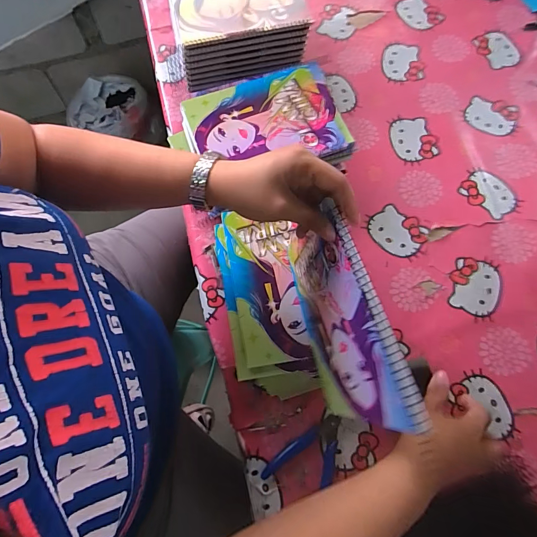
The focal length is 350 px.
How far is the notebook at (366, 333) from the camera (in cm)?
35.1
